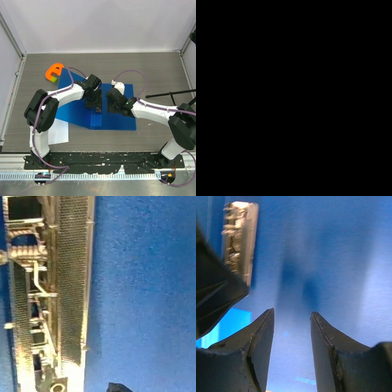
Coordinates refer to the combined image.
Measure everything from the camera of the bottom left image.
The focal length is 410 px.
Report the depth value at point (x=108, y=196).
Close to 13.3 centimeters.
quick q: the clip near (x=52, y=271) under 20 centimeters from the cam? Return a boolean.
True
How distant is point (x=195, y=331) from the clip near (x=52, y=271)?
Somewhere around 7.4 centimeters.
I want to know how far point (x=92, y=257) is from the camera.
The depth is 13.9 centimeters.
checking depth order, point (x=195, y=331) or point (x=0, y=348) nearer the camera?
That would be point (x=0, y=348).
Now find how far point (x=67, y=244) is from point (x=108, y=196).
Roughly 2.0 centimeters in a straight line.
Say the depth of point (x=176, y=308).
Roughly 16.7 centimeters from the viewpoint.
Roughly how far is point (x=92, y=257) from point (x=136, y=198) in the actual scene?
approx 2.3 centimeters
